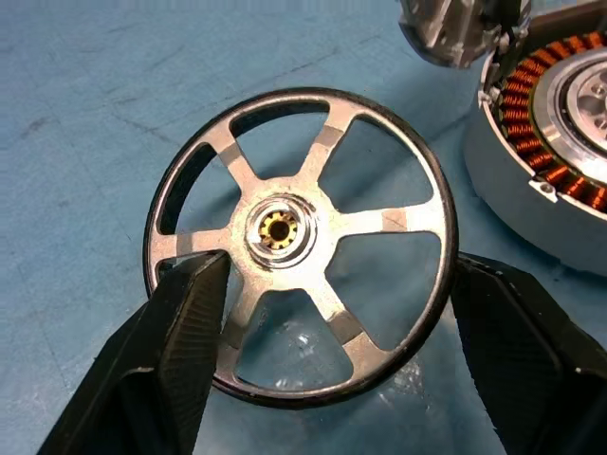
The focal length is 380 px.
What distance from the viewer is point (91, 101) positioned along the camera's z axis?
172 mm

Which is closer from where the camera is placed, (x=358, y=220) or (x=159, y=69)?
(x=358, y=220)

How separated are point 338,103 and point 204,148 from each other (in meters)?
0.042

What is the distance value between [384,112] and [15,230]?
14.4cm

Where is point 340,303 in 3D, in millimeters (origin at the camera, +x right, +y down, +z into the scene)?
(9, 19, 97)

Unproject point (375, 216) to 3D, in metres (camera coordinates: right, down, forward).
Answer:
(0.019, -0.004, 0.098)

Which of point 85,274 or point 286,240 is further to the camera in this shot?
point 85,274

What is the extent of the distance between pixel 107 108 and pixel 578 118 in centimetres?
18.3

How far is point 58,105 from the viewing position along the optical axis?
0.567 ft

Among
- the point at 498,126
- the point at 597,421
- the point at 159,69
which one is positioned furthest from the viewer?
the point at 159,69

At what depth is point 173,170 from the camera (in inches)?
4.60

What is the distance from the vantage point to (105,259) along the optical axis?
13.3cm

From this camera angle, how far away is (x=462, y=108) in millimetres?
152

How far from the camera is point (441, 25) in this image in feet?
0.300

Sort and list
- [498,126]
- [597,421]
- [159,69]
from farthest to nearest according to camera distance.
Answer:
[159,69], [498,126], [597,421]

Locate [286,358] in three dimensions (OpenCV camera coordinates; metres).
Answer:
(-0.005, 0.039, 0.114)

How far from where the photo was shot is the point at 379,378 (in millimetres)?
93

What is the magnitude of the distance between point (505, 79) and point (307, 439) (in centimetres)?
13.1

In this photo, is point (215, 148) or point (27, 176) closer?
point (215, 148)

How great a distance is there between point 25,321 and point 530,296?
0.151 metres

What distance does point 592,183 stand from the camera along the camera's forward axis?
105 mm

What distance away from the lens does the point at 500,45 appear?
0.379 ft
